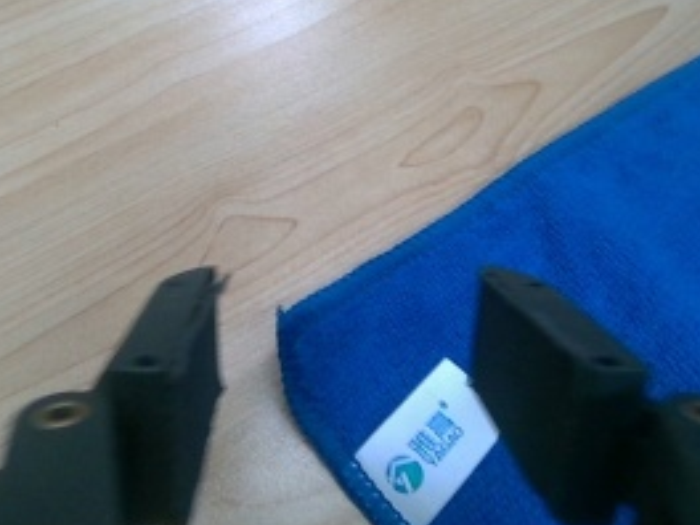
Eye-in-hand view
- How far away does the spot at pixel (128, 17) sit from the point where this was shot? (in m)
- ~0.193 m
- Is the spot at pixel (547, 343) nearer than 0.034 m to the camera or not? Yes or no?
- no
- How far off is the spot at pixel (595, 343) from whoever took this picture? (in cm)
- ~7.8 cm
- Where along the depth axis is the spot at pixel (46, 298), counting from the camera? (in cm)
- ~13.8 cm
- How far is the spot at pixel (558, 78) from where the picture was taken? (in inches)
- ~8.0 in
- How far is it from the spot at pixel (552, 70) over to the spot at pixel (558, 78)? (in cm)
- ~0.4 cm
